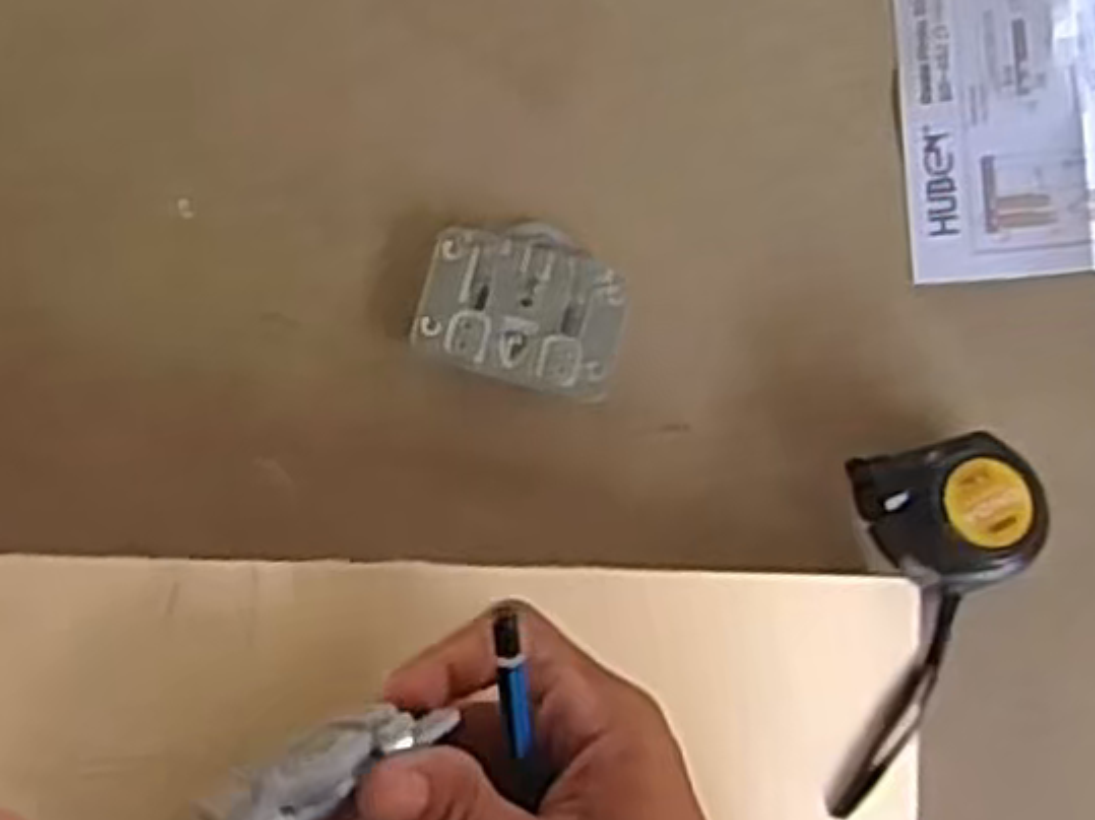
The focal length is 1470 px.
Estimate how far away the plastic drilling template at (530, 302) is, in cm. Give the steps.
Endpoints: (423, 278), (621, 332)
True span ≈ 8.3 cm
Span in the image = √((621 − 423)² + (332 − 278)²) = 205 px
Depth = focal length × true span / span in the image = 1470 × 8.3 / 205 = 59.5 cm
